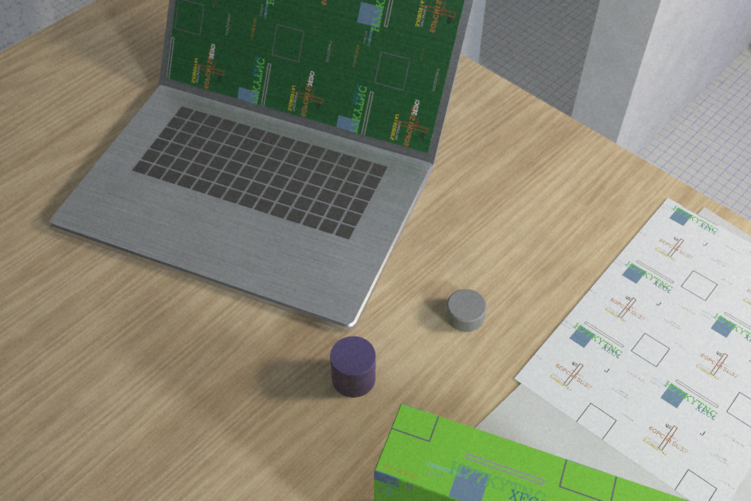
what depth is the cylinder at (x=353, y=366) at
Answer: The cylinder at (x=353, y=366) sits about 77.6 centimetres away.
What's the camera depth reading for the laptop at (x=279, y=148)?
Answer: Close to 98.3 centimetres.
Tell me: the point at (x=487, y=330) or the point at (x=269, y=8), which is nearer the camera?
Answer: The point at (x=487, y=330) is in front.
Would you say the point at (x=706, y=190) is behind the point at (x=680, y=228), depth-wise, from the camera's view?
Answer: Yes.
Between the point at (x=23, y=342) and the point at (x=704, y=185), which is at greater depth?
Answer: The point at (x=704, y=185) lies farther out.
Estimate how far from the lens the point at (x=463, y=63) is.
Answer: The point at (x=463, y=63) sits about 109.2 centimetres away.
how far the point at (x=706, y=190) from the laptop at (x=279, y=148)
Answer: Looks like 116.3 centimetres.
